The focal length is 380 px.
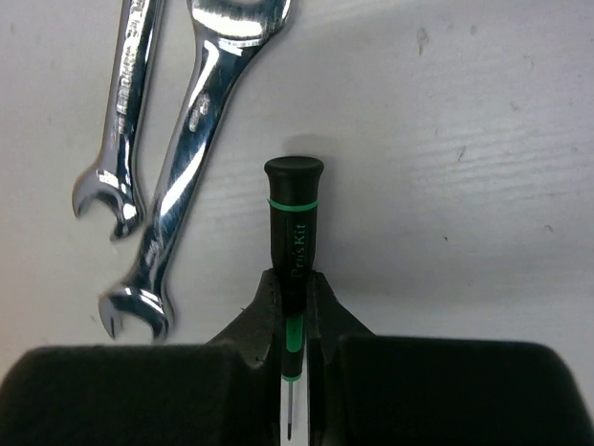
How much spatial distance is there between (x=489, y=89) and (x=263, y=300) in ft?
0.309

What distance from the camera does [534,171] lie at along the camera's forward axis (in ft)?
0.401

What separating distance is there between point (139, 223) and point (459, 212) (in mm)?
123

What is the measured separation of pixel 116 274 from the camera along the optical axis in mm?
167

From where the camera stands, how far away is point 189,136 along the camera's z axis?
134 millimetres

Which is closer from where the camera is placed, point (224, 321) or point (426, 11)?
point (426, 11)

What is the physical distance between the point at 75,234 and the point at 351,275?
0.119 meters

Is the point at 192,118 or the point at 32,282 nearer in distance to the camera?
the point at 192,118

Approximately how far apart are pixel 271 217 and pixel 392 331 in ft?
0.236

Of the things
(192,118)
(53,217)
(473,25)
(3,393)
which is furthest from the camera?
(53,217)

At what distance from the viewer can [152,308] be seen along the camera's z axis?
0.548 ft

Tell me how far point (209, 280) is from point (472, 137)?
0.376 feet

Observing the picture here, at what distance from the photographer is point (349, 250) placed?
5.67 inches

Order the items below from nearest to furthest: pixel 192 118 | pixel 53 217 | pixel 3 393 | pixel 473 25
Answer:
pixel 3 393, pixel 473 25, pixel 192 118, pixel 53 217

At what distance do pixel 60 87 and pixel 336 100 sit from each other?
10.1 centimetres

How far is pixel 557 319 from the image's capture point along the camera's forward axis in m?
0.142

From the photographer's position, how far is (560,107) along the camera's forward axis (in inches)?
4.48

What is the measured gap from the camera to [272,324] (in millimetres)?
92

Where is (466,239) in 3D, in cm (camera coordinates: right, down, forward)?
(6.1, 0.6, 13.5)

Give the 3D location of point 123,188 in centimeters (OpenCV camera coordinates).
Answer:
(-6.7, -1.4, 14.6)

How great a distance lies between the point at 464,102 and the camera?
118 millimetres

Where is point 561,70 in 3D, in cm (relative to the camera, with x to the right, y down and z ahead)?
(7.8, -4.5, 11.0)

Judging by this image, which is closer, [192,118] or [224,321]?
[192,118]
